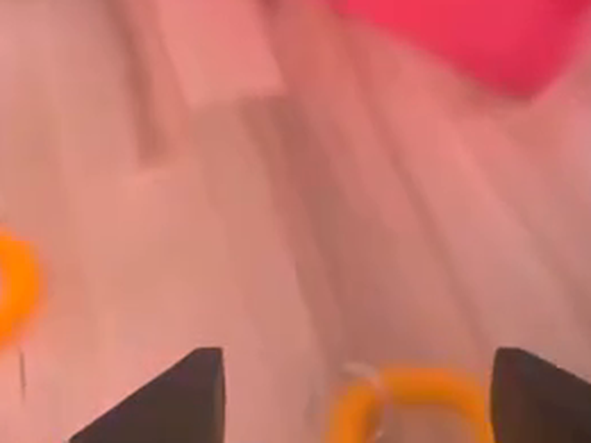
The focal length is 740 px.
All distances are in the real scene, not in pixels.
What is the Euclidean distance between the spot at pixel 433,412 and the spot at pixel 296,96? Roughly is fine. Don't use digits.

Fourteen centimetres.

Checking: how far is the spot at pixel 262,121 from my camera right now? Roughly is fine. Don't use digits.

Twenty-nine centimetres.

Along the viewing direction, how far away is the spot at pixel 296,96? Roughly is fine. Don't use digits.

Thirty centimetres.

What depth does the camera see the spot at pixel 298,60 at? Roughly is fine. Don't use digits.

Thirty-one centimetres.

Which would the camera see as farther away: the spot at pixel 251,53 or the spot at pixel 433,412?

The spot at pixel 251,53.

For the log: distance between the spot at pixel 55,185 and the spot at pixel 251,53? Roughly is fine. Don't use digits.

Ten centimetres.

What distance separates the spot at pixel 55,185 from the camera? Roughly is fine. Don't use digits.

Twenty-seven centimetres.

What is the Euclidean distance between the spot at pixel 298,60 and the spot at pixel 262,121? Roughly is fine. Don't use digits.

Four centimetres.

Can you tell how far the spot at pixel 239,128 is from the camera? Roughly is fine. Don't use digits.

Twenty-nine centimetres.

